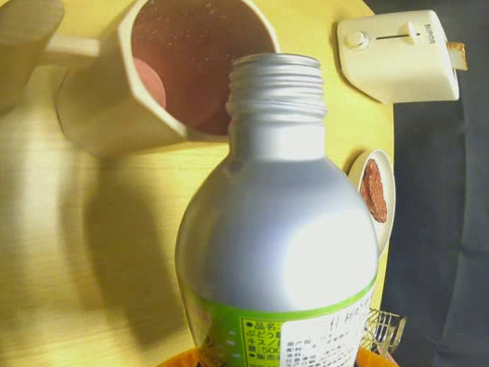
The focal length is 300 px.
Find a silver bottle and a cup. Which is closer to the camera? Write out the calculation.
Silver bottle: at (276, 247), depth ≈ 7.2 cm
Cup: at (115, 83), depth ≈ 10.4 cm
Comparison: 7.2 < 10.4
Answer: silver bottle
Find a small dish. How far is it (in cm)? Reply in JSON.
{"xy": [375, 154], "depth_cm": 48.6}
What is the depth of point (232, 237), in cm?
7.4
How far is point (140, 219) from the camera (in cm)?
22.1
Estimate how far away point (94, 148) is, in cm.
17.2
